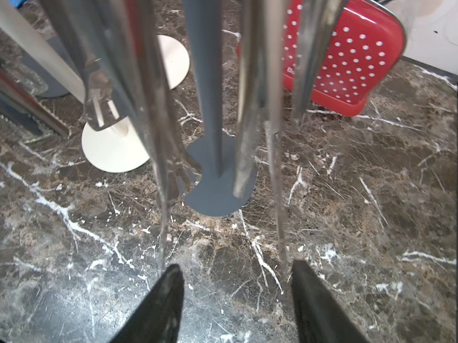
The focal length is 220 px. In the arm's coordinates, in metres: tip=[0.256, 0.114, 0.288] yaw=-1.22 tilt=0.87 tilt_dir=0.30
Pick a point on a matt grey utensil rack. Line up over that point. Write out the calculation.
Matt grey utensil rack: pixel (205, 54)
Spot straight below the gripper: (227, 255)
Offset right in the image ~ -0.019 m
Offset up in the image ~ 0.099 m
Image right, in the arm's axes = (cos(yaw), sin(yaw)) = (cos(-1.22), sin(-1.22)) = (0.344, -0.939)
Image up, in the arm's axes = (-sin(yaw), cos(yaw)) = (0.939, 0.344)
Move = offset right * image right + offset up * image up = -0.019 * (0.344, -0.939) + 0.099 * (0.939, 0.344) = (0.086, 0.052) m
New position = tip + move = (0.256, 0.114) + (0.086, 0.052) = (0.342, 0.166) m
Distance to move = sqrt(0.086**2 + 0.052**2) = 0.100 m
Lined up before moving (within 0.02 m)? 0.100 >= 0.02, so no
